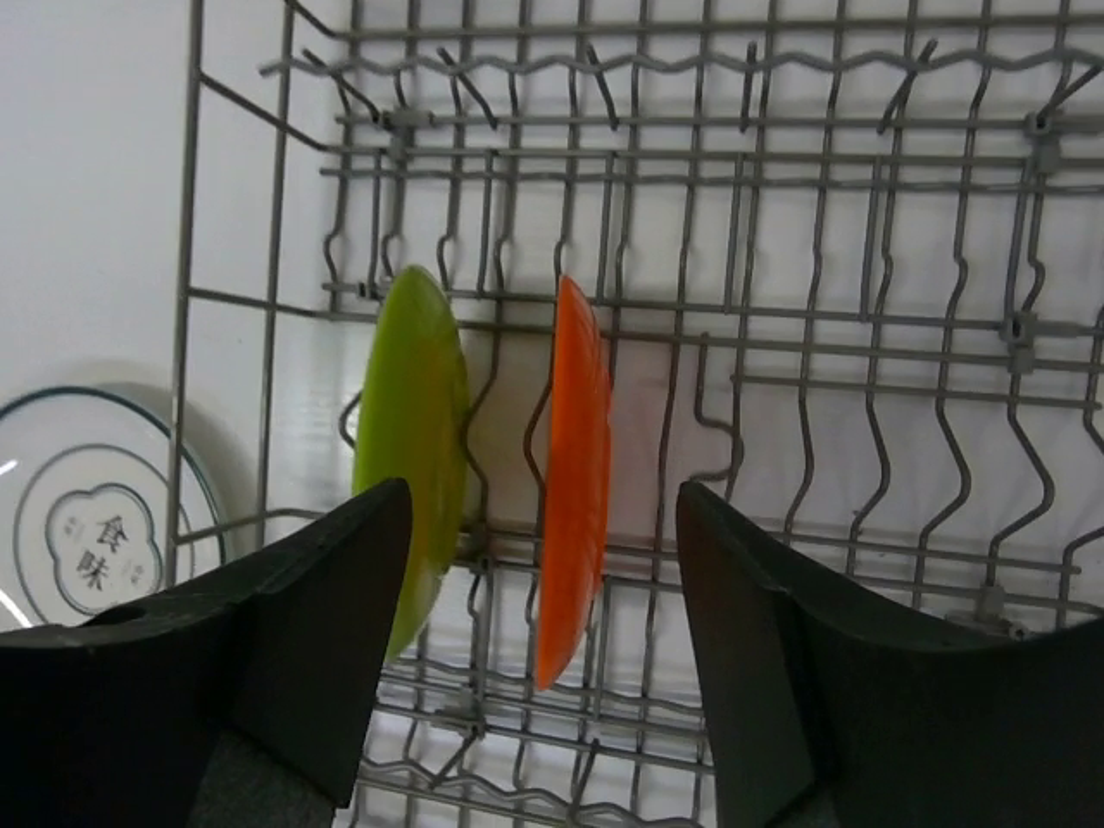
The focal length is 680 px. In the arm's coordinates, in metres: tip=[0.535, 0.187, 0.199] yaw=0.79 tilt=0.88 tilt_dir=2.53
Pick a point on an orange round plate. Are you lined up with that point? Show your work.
Orange round plate: pixel (573, 475)
Going straight down, the gripper lands at: (579, 475)
Gap right in the picture ≈ -0.002 m
Gap up in the picture ≈ 0.001 m
Picture right, in the arm's axes = (cos(yaw), sin(yaw)) = (cos(0.79), sin(0.79)) = (0.704, 0.710)
Picture up, in the arm's axes = (-sin(yaw), cos(yaw)) = (-0.710, 0.704)
Move = gap right * picture right + gap up * picture up = -0.002 * (0.704, 0.710) + 0.001 * (-0.710, 0.704) = (-0.002, -0.001) m
Goal = tip + move = (0.535, 0.187) + (-0.002, -0.001) = (0.533, 0.186) m
Distance to move = sqrt((-0.002)^2 + (-0.001)^2) = 0.002 m
Lined up (within 0.02 m)? 0.002 < 0.02, so yes
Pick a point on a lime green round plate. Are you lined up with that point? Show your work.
Lime green round plate: pixel (416, 440)
Going straight down, the gripper lands at: (579, 475)
Gap right in the picture ≈ -0.054 m
Gap up in the picture ≈ 0.009 m
Picture right, in the arm's axes = (cos(yaw), sin(yaw)) = (cos(0.79), sin(0.79)) = (0.704, 0.710)
Picture up, in the arm's axes = (-sin(yaw), cos(yaw)) = (-0.710, 0.704)
Move = gap right * picture right + gap up * picture up = -0.054 * (0.704, 0.710) + 0.009 * (-0.710, 0.704) = (-0.044, -0.032) m
Goal = tip + move = (0.535, 0.187) + (-0.044, -0.032) = (0.491, 0.155) m
Distance to move = sqrt((-0.044)^2 + (-0.032)^2) = 0.054 m
Lined up (within 0.02 m)? 0.054 >= 0.02, so no
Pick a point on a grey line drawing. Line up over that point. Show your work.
Grey line drawing: pixel (87, 520)
Going straight down, the gripper lands at: (579, 475)
Gap right in the picture ≈ -0.299 m
Gap up in the picture ≈ -0.043 m
Picture right, in the arm's axes = (cos(yaw), sin(yaw)) = (cos(0.79), sin(0.79)) = (0.704, 0.710)
Picture up, in the arm's axes = (-sin(yaw), cos(yaw)) = (-0.710, 0.704)
Move = gap right * picture right + gap up * picture up = -0.299 * (0.704, 0.710) + (-0.043) * (-0.710, 0.704) = (-0.180, -0.243) m
Goal = tip + move = (0.535, 0.187) + (-0.180, -0.243) = (0.355, -0.056) m
Distance to move = sqrt((-0.180)^2 + (-0.243)^2) = 0.302 m
Lined up before moving (within 0.02 m)? 0.302 >= 0.02, so no
